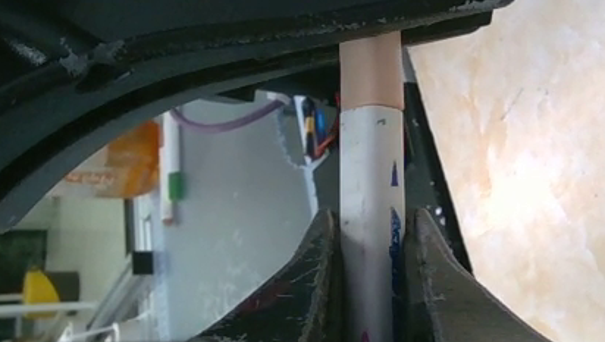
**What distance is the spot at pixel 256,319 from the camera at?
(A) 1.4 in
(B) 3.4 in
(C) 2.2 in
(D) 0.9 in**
(B)

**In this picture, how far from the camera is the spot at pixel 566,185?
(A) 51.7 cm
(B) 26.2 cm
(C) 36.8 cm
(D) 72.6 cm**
(B)

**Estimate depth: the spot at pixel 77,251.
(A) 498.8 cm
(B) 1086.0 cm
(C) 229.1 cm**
(A)

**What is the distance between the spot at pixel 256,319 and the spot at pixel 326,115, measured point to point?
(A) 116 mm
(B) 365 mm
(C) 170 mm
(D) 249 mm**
(B)

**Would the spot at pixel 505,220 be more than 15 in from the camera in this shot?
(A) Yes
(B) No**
(B)

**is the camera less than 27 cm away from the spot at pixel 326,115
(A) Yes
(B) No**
(B)

